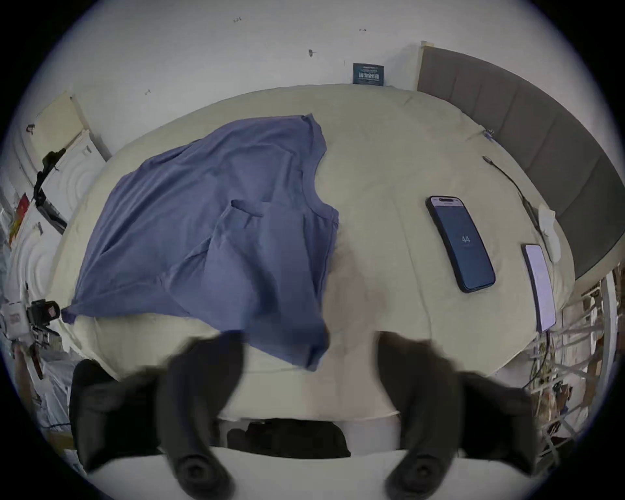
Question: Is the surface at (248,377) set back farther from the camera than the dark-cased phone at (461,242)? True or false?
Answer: false

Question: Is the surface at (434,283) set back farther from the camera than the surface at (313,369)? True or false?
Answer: true

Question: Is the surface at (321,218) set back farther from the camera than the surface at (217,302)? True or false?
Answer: true

